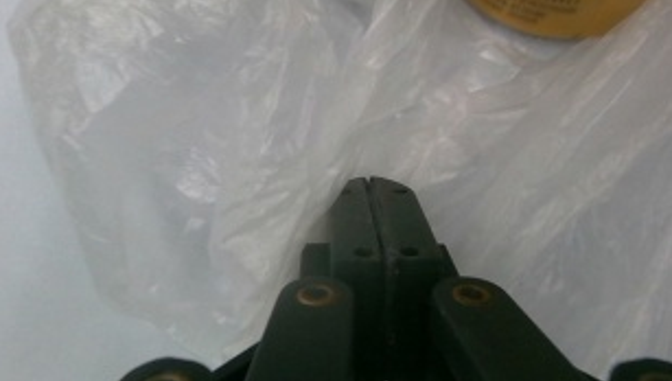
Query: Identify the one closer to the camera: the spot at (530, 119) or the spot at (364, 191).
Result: spot at (364, 191)
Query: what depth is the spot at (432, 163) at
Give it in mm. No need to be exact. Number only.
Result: 129
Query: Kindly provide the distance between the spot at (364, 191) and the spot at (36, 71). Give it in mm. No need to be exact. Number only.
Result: 94
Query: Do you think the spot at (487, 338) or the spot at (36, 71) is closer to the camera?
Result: spot at (487, 338)
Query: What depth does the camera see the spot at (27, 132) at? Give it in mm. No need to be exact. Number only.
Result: 127
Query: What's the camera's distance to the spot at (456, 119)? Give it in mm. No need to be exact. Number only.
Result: 134
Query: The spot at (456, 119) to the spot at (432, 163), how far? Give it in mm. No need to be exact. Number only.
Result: 16
